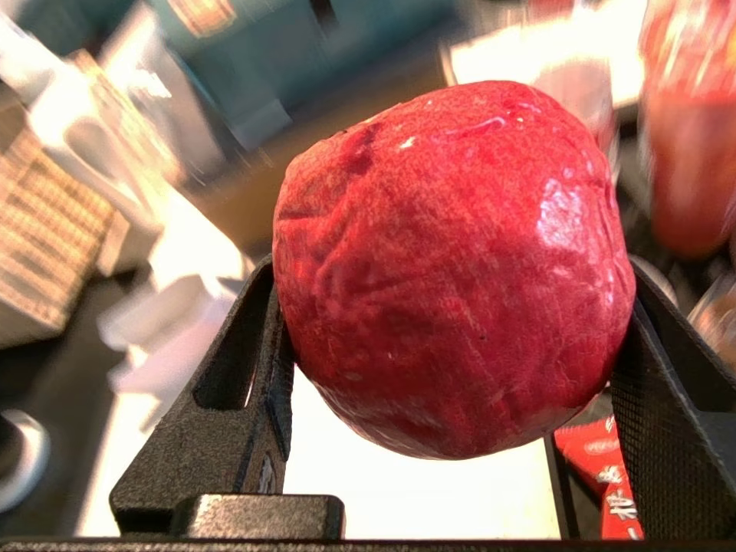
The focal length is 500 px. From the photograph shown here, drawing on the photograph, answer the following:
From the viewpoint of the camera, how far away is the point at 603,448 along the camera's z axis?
302mm

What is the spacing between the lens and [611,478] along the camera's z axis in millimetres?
290

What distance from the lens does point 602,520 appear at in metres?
0.296

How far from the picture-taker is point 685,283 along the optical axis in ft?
1.234
